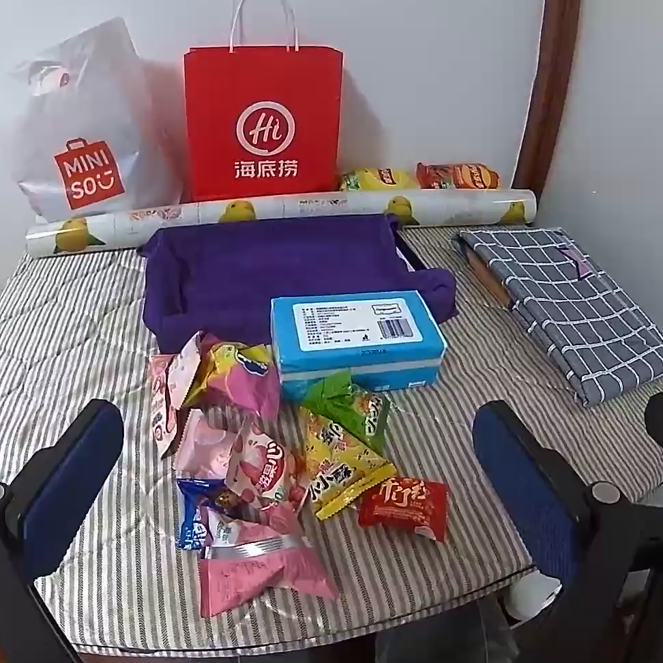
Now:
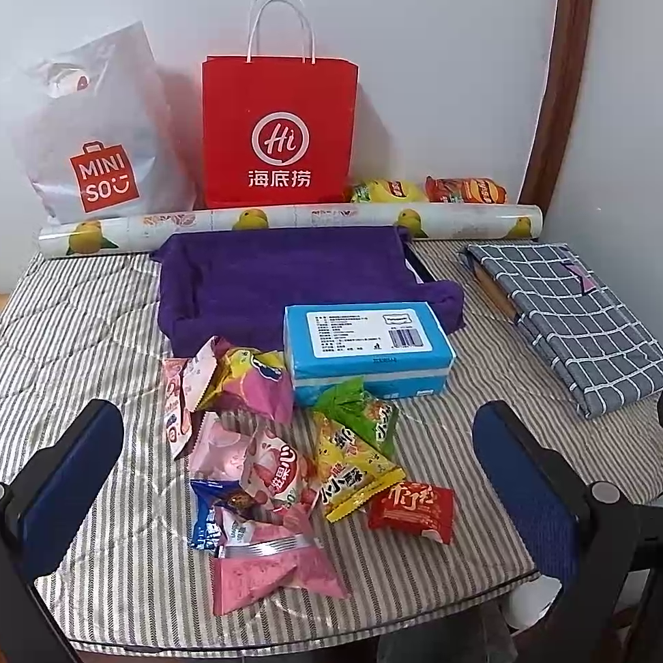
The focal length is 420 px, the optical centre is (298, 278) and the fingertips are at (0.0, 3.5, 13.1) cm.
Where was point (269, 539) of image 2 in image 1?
[255, 539]
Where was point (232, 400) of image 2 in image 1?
[219, 396]
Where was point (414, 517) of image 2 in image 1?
[406, 513]
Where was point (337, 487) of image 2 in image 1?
[326, 484]
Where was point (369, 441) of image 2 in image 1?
[358, 436]
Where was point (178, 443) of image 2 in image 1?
[164, 442]
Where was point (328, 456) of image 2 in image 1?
[315, 453]
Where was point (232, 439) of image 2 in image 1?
[217, 437]
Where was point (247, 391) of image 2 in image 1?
[232, 387]
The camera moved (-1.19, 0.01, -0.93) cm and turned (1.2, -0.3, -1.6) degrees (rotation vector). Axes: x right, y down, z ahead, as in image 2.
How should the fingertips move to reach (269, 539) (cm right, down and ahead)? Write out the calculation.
In image 1: (255, 539)
Lens distortion: too large to triangulate
Estimated depth ≈ 23.5 cm
Right of the camera ≈ -1.9 cm
Down from the camera ≈ 17.0 cm
Offset = (right, down, depth) - fingertips = (-1.9, 17.0, 23.5) - (0.0, 3.5, 13.1) = (-1.9, 13.5, 10.4) cm
Between the fingers? no
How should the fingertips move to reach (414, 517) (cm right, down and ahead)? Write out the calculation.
In image 1: (406, 513)
Lens distortion: too large to triangulate
Estimated depth ≈ 27.4 cm
Right of the camera ≈ 8.9 cm
Down from the camera ≈ 18.2 cm
Offset = (right, down, depth) - fingertips = (8.9, 18.2, 27.4) - (0.0, 3.5, 13.1) = (8.9, 14.7, 14.3) cm
Between the fingers? no
